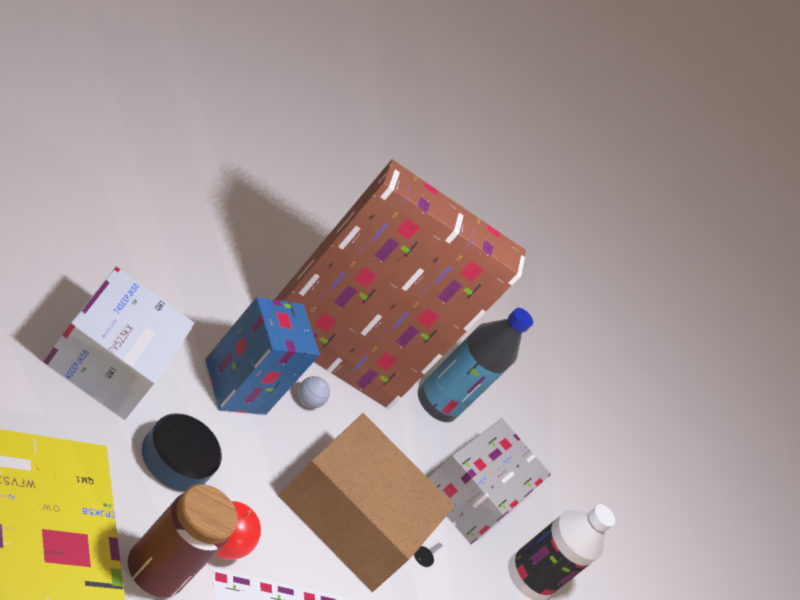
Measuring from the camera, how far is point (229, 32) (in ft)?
7.329

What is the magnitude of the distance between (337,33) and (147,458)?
1024mm

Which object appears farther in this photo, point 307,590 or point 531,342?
point 531,342

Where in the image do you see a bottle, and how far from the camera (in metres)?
(560, 552), 1.780 metres

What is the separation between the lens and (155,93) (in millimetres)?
2036

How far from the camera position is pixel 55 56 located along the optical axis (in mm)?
1962

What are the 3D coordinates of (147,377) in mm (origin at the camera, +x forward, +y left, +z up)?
(1594, 273, -84)

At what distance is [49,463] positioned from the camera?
152.4cm

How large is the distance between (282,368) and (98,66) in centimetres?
57.0

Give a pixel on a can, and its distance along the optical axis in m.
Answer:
[181,451], 1.608 m

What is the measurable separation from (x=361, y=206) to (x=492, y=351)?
274 mm

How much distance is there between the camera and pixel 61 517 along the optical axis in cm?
149.0

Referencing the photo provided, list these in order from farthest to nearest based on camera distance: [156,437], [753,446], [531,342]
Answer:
1. [753,446]
2. [531,342]
3. [156,437]

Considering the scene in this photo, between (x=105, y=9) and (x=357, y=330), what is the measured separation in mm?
634

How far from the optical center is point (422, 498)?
171.7 centimetres

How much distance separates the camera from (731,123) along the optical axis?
10.162ft

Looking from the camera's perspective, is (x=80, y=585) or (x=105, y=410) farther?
(x=105, y=410)

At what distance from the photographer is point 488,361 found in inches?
73.62

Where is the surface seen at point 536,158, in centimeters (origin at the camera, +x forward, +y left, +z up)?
(253.1, -23.4, 24.3)
